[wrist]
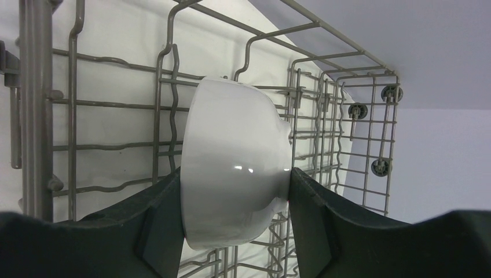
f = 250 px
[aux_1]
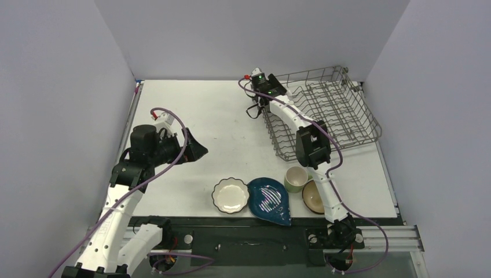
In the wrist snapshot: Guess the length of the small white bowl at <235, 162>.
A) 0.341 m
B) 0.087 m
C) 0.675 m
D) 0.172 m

B

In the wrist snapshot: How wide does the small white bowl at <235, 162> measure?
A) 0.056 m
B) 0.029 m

A

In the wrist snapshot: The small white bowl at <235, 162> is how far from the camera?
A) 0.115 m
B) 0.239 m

A

